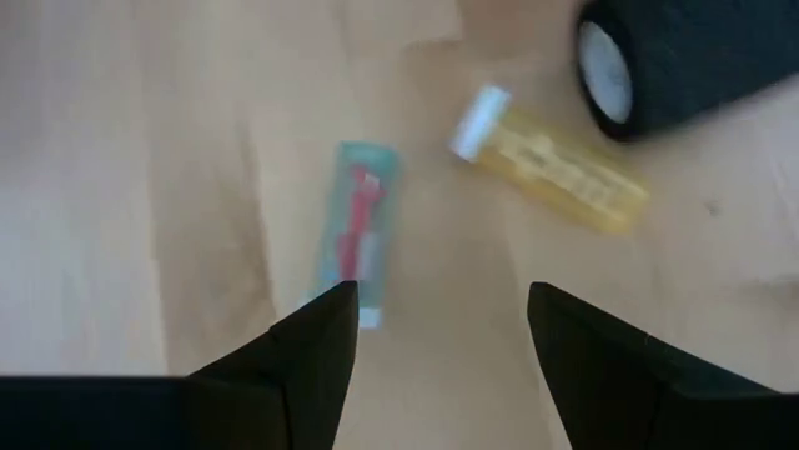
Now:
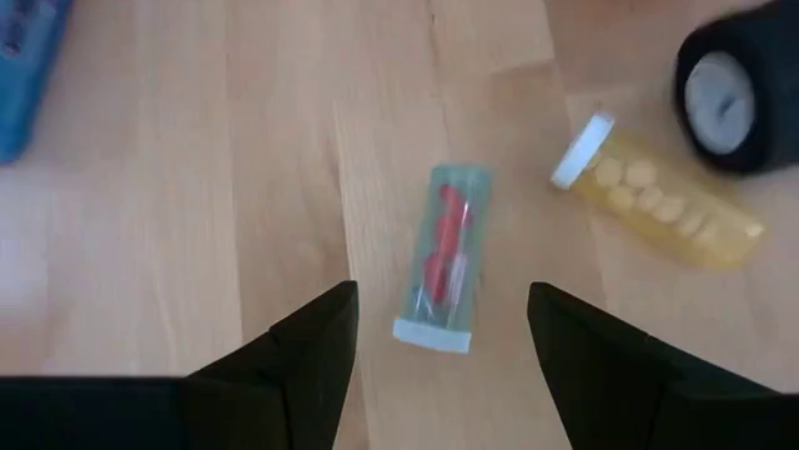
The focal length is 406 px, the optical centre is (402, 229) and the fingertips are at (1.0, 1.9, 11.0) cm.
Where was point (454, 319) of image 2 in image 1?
[366, 296]
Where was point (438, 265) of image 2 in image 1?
[350, 244]
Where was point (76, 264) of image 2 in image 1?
out of view
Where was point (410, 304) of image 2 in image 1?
[322, 283]
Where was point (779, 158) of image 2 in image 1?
[653, 126]
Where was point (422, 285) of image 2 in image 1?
[334, 264]
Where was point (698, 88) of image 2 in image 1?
[591, 60]
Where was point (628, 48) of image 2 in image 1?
[532, 21]
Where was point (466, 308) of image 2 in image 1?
[377, 284]
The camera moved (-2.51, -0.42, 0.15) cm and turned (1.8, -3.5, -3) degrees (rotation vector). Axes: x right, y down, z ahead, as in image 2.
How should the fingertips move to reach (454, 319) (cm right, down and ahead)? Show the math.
In image 1: (366, 296)
Lens distortion: small
Without the rotation = (366, 296) rotated by (-1.8, 3.5, 3) degrees = (387, 308)
Parallax in x = 387 - 454 = -67 px
Pixels from centre = 387 - 402 = -15 px
Depth = (focal length · move right - pixels from centre · move ahead) / parallax = (406 · (-2.51) - (-15) · 0.15) / (-67) = (-1019.06 - (-2.25)) / (-67) = -1016.81 / (-67) = 15.2 cm
Right of the camera = (x - centre x) · depth / focal length = (454 - 402) · 15.2 / 406 = 1.9 cm
Down from the camera = (y - centre y) · depth / focal length = (319 - 229) · 15.2 / 406 = 3.4 cm
Offset = (right, down, depth) - fingertips = (1.9, 3.4, 15.2) - (1.0, 1.9, 11.0) = (0.9, 1.5, 4.2) cm
Would closing now pinch that exact spot? no
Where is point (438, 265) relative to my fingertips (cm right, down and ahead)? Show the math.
In image 1: (350, 244)
Lens distortion: small
Without the rotation = (350, 244) rotated by (-1.8, 3.5, 3) degrees = (374, 255)
Parallax in x = 374 - 438 = -64 px
Pixels from centre = 374 - 402 = -28 px
Depth = (focal length · move right - pixels from centre · move ahead) / parallax = (406 · (-2.51) - (-28) · 0.15) / (-64) = (-1019.06 - (-4.2)) / (-64) = -1014.86 / (-64) = 15.9 cm
Right of the camera = (x - centre x) · depth / focal length = (438 - 402) · 15.9 / 406 = 1.4 cm
Down from the camera = (y - centre y) · depth / focal length = (265 - 229) · 15.9 / 406 = 1.4 cm
Offset = (right, down, depth) - fingertips = (1.4, 1.4, 15.9) - (1.0, 1.9, 11.0) = (0.4, -0.5, 4.9) cm
Would closing now pinch that exact spot? no
